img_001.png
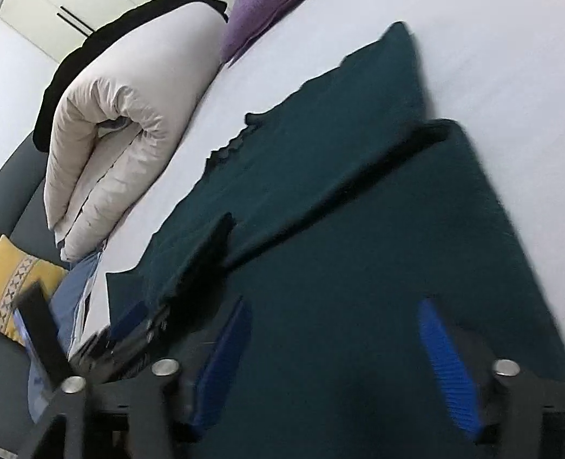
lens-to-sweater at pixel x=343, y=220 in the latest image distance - 0.23 m
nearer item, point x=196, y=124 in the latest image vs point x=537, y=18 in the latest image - Point x=537, y=18 in the latest image
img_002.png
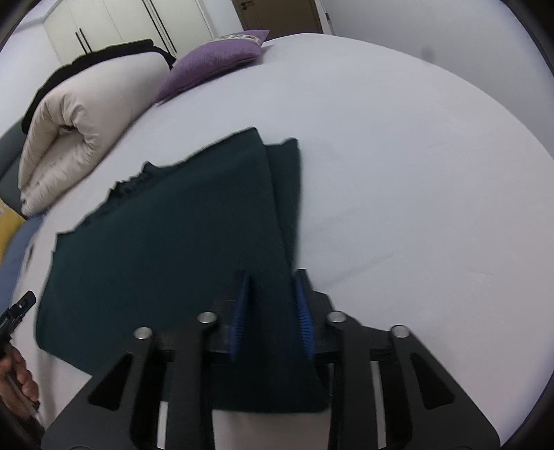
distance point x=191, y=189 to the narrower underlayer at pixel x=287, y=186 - 0.10 m
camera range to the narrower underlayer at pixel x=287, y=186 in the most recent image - 0.19 m
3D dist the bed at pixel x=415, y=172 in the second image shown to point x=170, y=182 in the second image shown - 0.27 m
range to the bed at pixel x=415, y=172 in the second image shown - 0.16 m
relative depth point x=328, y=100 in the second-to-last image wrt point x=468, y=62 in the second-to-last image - 0.11 m
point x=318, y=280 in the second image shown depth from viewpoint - 0.13 m
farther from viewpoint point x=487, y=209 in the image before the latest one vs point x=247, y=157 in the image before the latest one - Point x=247, y=157 in the image before the latest one
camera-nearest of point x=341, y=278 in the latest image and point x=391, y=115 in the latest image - Point x=341, y=278 in the latest image
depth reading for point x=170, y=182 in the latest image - 0.24 m
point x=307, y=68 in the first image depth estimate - 0.45 m
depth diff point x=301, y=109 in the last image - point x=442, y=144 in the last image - 0.11 m
